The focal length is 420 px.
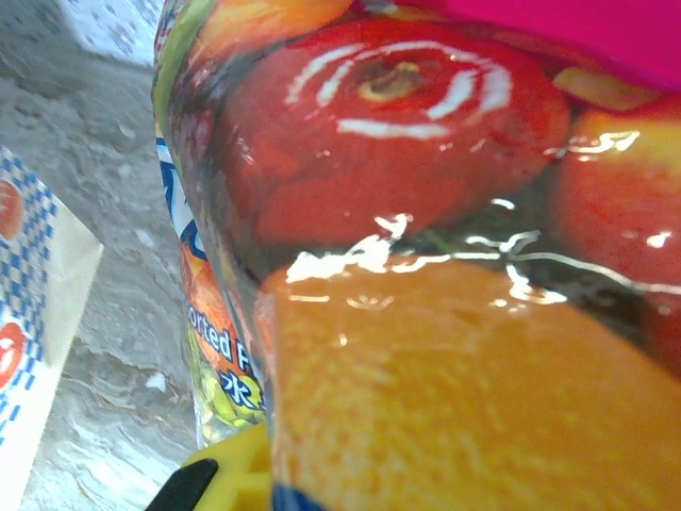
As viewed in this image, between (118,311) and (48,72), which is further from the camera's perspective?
(48,72)

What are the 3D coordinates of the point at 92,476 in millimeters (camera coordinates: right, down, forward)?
(-240, 212, 395)

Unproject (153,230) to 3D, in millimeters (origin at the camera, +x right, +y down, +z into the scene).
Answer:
(-236, -32, 520)

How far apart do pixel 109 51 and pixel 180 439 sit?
1.930 ft

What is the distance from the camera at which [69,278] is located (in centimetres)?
41.1

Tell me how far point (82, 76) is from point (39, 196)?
35.0cm

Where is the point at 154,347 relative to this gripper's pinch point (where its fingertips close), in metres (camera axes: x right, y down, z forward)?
(-0.208, 0.066, 0.363)

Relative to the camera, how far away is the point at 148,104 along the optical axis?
610 millimetres

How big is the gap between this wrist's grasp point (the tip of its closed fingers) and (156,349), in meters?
0.422

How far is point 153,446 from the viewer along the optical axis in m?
0.413

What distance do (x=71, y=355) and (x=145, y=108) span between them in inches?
14.31

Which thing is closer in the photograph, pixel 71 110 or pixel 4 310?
pixel 4 310

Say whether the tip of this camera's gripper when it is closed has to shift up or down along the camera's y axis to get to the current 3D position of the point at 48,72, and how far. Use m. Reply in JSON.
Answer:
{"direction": "up", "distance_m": 0.310}

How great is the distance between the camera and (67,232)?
1.369ft

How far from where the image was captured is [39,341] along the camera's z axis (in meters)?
0.340

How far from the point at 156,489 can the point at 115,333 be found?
16.8 centimetres

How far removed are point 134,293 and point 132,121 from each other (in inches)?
10.56

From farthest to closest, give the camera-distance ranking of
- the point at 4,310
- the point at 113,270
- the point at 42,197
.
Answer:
the point at 113,270, the point at 42,197, the point at 4,310

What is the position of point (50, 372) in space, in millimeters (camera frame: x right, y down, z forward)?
(-262, 104, 369)

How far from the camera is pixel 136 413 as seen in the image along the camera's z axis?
425 millimetres

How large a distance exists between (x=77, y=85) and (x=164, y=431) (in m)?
0.518

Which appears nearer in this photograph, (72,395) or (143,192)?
(72,395)

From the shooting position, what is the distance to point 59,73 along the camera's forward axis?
618 millimetres

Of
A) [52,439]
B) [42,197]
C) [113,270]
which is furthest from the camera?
[113,270]

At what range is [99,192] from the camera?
536 millimetres

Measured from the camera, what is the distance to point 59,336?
38.2 centimetres
